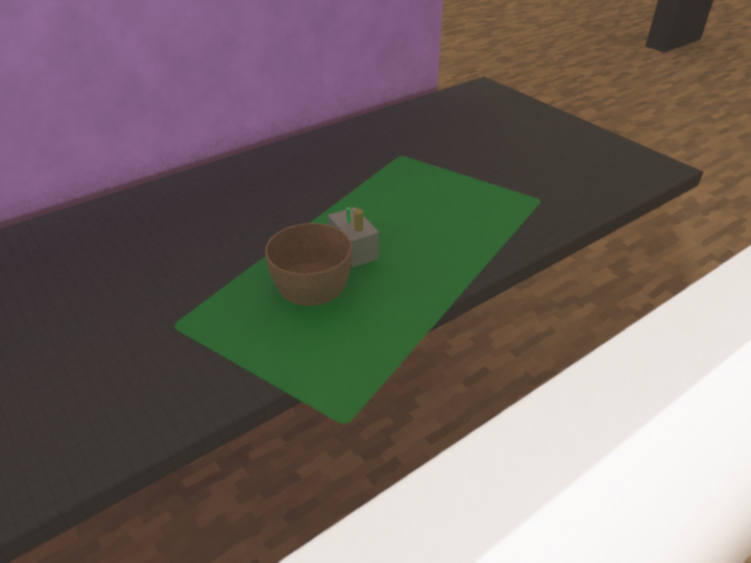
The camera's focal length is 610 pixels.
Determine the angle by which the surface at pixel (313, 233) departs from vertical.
about 4 degrees

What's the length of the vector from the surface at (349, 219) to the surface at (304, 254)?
about 7.7 centimetres

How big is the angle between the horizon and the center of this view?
about 40 degrees

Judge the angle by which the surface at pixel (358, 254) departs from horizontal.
about 90 degrees

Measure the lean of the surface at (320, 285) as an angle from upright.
about 7 degrees

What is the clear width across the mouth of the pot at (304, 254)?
about 10.1 centimetres

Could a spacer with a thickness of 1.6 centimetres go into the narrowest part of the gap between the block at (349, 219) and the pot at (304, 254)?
no

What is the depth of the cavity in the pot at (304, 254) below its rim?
about 5.4 centimetres

